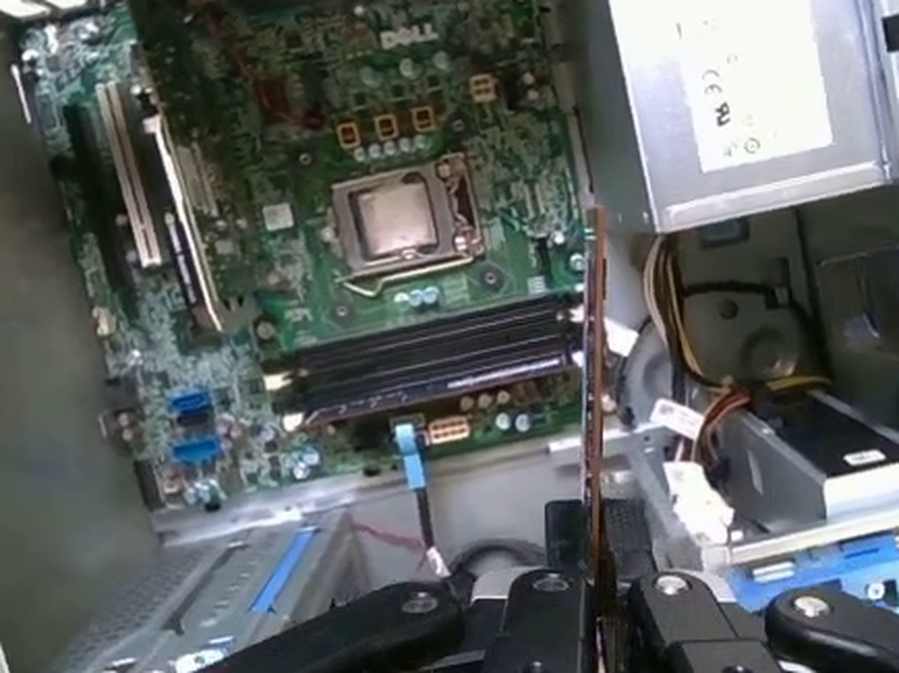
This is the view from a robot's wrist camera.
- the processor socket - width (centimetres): 6.7
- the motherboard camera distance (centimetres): 39.7
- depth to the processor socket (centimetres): 39.5
